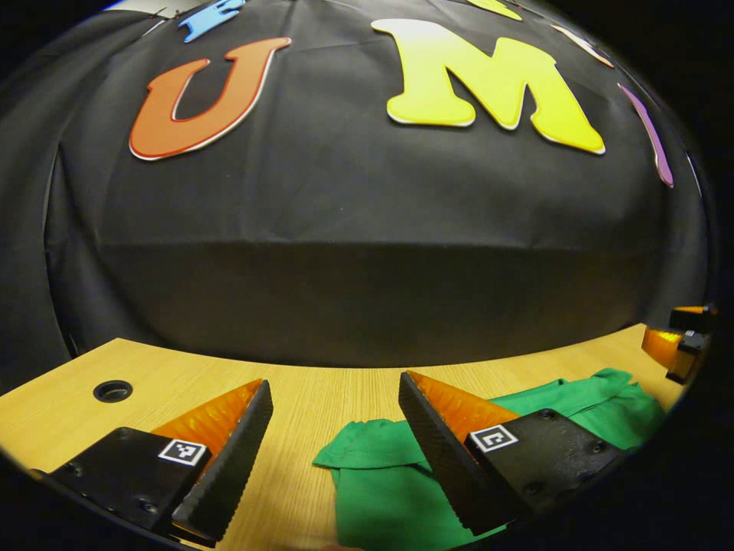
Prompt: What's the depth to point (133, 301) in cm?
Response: 24.7 centimeters

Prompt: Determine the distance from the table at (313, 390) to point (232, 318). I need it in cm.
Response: 14.6 centimeters

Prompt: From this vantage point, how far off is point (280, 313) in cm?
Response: 28.0 centimeters

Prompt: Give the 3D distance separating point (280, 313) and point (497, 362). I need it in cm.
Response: 32.0 centimeters

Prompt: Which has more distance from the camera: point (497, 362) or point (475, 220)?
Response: point (497, 362)

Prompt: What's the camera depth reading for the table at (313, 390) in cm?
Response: 24.2 centimeters

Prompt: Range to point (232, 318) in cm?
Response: 27.6 centimeters

